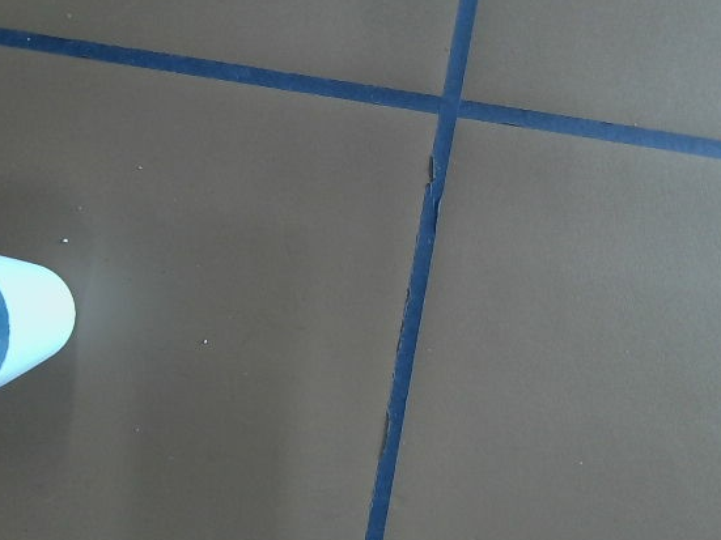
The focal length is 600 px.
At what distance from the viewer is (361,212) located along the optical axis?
0.349 meters

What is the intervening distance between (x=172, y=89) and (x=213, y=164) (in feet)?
0.161

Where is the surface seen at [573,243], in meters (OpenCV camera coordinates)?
(0.122, -0.015, 0.349)

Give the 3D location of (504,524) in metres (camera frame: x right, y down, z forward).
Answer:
(0.084, 0.149, 0.353)

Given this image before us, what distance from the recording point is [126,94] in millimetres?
347

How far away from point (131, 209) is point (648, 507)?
34.6cm

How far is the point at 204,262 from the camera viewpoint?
13.76 inches

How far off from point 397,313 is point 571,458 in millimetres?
131

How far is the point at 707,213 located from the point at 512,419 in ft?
0.528

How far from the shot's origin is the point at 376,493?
353mm

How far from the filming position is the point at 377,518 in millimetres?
353

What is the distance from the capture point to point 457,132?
0.348 meters

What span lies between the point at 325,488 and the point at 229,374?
0.286ft

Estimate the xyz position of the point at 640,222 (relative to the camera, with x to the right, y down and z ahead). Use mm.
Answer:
(159, -27, 349)

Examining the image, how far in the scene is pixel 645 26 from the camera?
1.136ft

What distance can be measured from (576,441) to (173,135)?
292mm

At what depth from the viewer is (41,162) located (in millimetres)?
348

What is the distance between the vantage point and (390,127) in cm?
34.8
